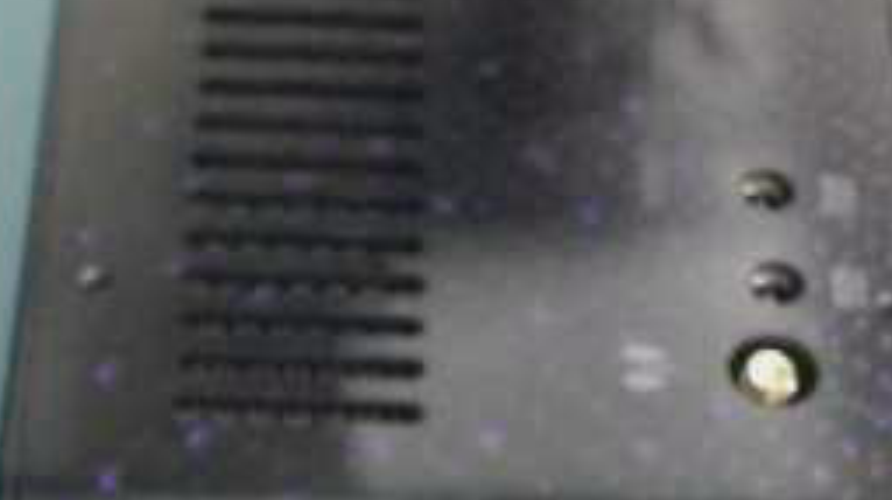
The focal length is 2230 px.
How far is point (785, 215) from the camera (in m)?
0.299
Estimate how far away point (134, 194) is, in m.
0.293
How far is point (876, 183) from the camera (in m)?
0.303
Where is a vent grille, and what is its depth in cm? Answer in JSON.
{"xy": [306, 173], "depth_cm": 29.9}
